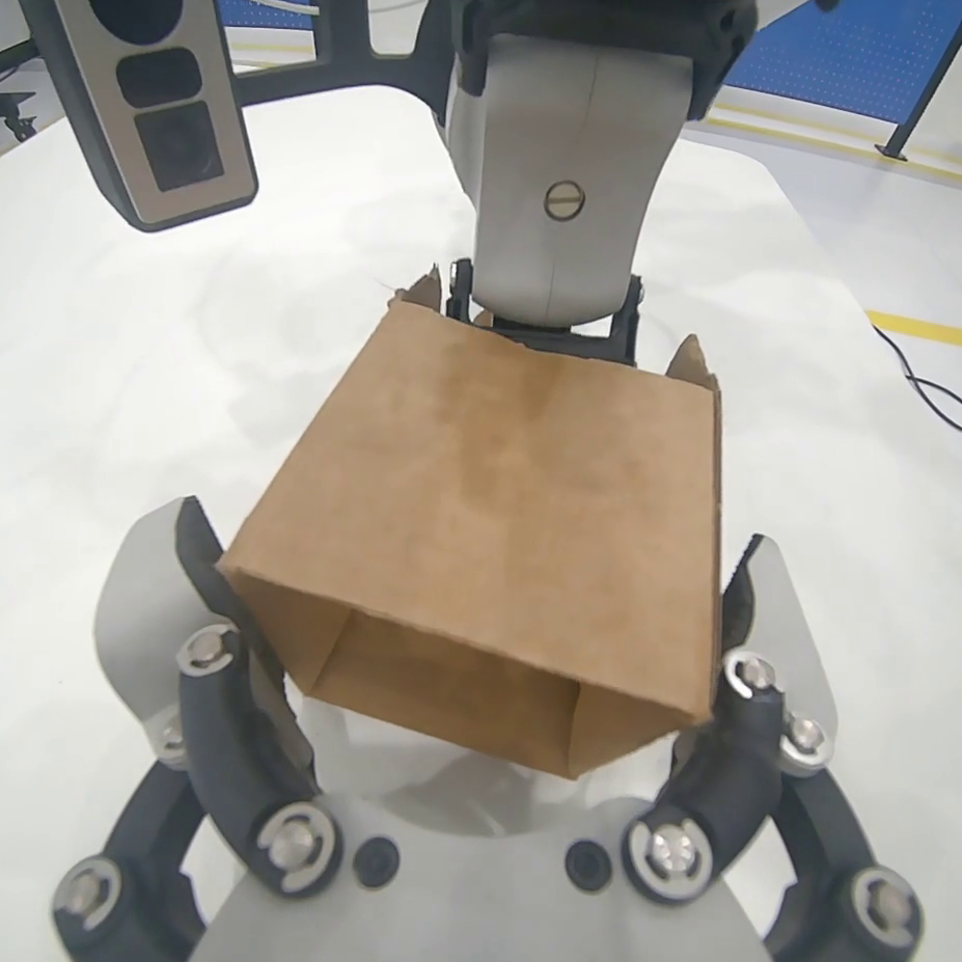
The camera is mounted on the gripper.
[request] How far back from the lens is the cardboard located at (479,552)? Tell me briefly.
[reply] The cardboard located at (479,552) sits about 8cm away.
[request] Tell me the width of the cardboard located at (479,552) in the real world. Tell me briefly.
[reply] About 8cm across.
